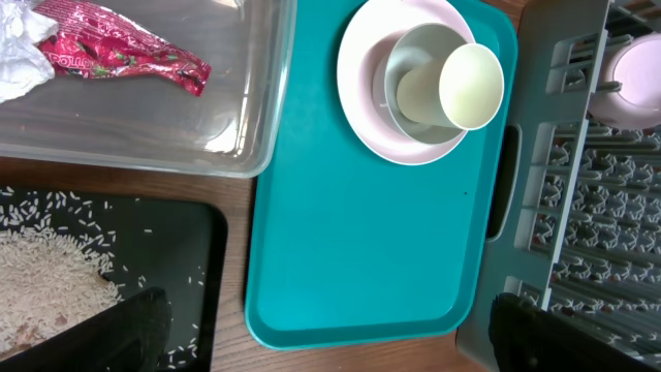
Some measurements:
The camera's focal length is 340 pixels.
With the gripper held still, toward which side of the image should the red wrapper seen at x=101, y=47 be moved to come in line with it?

right

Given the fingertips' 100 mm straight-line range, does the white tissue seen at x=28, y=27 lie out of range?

yes

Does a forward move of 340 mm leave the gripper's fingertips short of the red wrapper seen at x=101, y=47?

no

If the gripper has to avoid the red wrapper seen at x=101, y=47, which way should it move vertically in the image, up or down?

down

